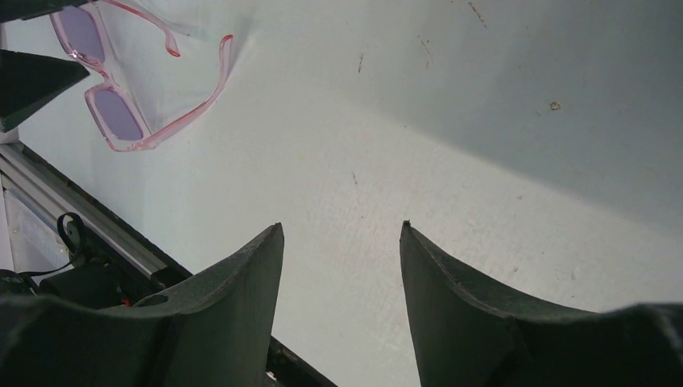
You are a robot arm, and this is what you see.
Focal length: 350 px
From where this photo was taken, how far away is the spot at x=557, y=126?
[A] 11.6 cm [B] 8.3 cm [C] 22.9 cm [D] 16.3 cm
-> D
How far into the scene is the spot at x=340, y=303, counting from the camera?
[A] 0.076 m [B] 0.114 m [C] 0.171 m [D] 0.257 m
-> D
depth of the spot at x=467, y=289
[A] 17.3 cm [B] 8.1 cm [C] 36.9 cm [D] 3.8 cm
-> B
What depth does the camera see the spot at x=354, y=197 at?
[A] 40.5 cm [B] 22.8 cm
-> B
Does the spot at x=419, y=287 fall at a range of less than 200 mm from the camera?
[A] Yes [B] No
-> A
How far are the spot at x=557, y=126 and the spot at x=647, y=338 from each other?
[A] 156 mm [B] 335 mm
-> A
